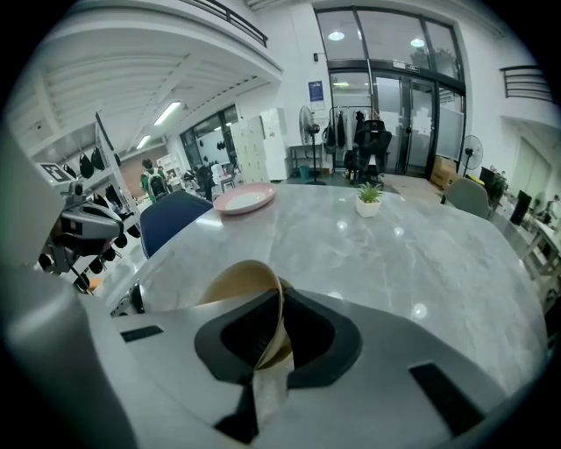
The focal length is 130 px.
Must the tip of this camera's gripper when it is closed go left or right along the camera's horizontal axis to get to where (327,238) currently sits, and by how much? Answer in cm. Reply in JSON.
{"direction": "right", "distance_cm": 10.8}

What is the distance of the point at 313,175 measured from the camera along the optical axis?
9.641ft

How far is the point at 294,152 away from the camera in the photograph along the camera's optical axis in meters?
2.973

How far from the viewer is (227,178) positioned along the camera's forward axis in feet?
12.208

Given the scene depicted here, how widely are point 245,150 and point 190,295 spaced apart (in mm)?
3609

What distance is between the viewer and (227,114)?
3198 mm

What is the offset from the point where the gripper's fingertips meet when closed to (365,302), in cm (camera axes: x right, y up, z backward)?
(13.3, -6.4, -5.5)

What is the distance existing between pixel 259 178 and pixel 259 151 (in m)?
0.718

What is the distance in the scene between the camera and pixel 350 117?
204.4cm

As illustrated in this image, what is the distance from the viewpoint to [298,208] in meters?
0.411

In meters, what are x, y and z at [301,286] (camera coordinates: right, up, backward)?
(0.032, -0.103, -0.206)

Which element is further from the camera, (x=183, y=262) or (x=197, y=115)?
(x=197, y=115)

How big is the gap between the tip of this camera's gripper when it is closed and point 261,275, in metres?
0.033

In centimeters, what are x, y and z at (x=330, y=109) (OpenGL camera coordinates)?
(102.0, 243.8, -219.3)

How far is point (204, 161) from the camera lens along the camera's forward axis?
4579 millimetres

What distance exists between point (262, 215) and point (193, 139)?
602.9cm

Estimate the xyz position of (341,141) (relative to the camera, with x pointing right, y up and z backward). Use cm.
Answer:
(128.8, 178.6, -245.6)

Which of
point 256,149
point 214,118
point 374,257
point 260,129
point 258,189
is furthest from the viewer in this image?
point 214,118

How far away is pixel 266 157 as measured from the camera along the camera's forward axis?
296.3 centimetres

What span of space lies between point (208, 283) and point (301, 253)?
20.0cm

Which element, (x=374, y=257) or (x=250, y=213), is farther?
(x=250, y=213)

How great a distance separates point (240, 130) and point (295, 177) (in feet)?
6.041

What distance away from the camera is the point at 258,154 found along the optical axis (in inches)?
120.12

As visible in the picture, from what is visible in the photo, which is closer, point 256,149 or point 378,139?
point 378,139

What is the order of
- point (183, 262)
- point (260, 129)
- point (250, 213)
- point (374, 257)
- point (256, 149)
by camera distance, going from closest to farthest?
point (374, 257) → point (183, 262) → point (250, 213) → point (260, 129) → point (256, 149)

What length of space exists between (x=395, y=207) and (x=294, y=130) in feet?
10.509

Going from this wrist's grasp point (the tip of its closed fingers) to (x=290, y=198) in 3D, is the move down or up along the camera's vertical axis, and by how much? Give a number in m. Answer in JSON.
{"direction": "up", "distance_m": 0.145}
